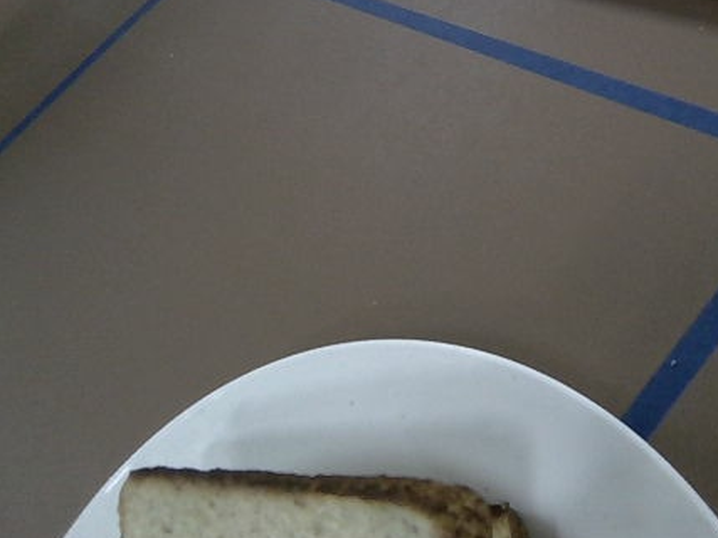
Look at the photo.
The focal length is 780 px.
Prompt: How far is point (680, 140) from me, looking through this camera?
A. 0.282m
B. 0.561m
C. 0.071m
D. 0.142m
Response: A.

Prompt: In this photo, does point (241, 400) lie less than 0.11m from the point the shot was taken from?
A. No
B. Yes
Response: A.

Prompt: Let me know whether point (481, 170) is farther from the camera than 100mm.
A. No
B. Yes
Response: B.

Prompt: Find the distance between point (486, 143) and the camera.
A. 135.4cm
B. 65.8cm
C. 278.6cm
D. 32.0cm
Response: D.

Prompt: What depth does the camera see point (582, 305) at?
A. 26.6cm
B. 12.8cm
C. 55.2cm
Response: A.

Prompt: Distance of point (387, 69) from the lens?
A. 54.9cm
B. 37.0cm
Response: B.

